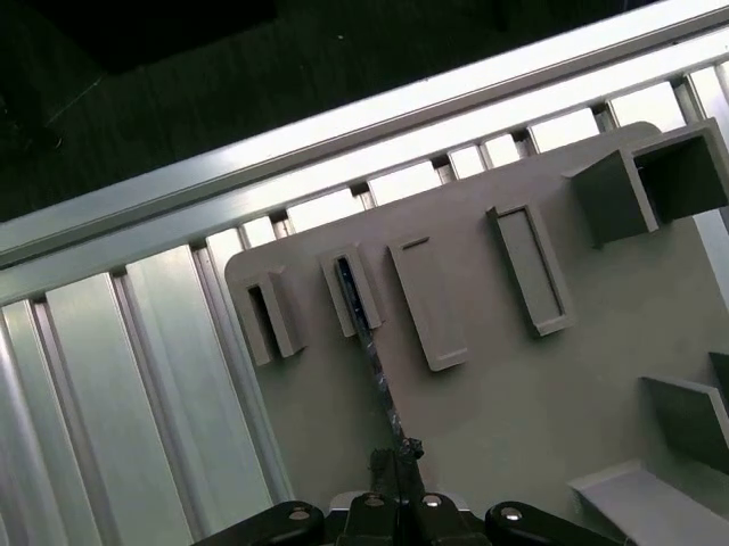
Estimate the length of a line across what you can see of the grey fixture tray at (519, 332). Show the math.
True size ≈ 20.7 cm
Edges: (275, 429), (717, 286)
Apparent size = √((717 - 275)² + (429 - 286)²) = 465 px
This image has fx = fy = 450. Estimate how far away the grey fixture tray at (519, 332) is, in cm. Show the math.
Depth = focal length · true size / apparent size = 450 · 20.7 / 465 = 20.0 cm
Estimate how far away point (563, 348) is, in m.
0.198
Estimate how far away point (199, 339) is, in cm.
20.6
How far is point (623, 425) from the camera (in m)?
0.196
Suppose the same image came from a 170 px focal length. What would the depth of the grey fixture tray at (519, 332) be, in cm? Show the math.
Depth = focal length · true size / apparent size = 170 · 20.7 / 465 = 7.6 cm
